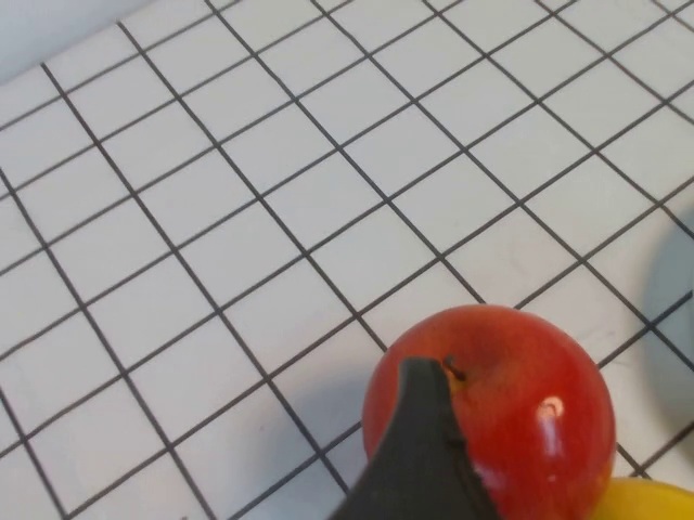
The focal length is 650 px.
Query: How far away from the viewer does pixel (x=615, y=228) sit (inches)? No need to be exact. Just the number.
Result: 11
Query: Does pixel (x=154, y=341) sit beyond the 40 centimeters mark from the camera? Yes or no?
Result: no
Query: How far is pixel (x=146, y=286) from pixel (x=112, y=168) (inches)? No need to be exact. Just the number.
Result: 3
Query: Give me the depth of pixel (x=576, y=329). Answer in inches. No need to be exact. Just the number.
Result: 11
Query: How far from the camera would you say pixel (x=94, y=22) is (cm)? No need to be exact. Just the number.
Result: 37
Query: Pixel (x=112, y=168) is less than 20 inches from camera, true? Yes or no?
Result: yes
